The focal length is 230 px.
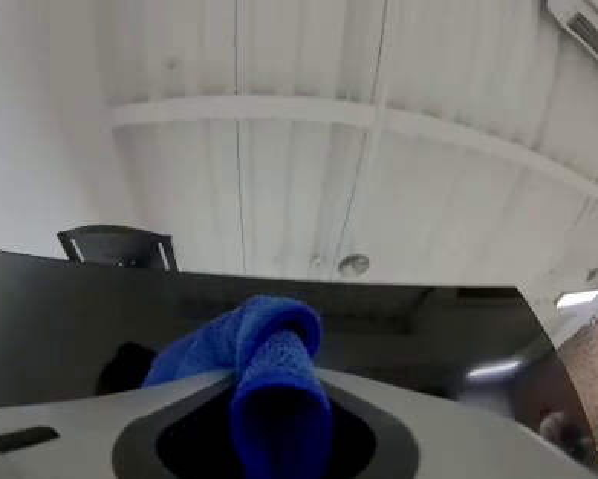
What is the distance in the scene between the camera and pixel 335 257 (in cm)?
172.2

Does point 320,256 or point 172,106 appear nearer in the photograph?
point 172,106

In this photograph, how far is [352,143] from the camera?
1.22 meters

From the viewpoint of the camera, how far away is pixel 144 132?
1.10 meters

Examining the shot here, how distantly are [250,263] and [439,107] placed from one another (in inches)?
63.01

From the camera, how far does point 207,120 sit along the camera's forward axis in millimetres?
1102

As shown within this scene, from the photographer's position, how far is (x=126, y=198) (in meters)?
1.20

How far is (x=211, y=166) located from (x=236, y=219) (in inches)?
15.41

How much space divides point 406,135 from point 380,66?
15.05 inches

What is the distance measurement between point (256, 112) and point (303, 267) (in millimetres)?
1131

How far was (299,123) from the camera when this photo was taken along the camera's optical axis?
115.3 cm

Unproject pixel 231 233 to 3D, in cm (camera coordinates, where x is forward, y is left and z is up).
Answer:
(155.9, 46.7, 4.3)

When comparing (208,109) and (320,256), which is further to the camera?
(320,256)

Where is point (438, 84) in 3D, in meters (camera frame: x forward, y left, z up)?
(1.005, -0.746, 0.803)

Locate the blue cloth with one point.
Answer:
[257, 358]

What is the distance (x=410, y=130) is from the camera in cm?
112.5

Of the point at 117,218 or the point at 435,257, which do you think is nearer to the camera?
the point at 117,218

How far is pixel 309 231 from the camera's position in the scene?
61.90 inches
